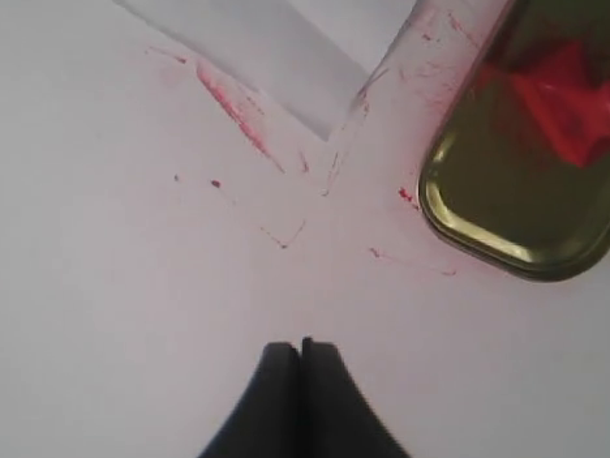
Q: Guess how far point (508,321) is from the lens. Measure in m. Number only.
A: 0.275
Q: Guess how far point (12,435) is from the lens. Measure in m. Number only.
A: 0.274
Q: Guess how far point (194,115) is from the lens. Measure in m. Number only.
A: 0.239
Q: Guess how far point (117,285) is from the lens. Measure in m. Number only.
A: 0.257
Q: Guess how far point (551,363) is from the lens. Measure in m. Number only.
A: 0.283
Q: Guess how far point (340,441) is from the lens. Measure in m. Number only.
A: 0.083
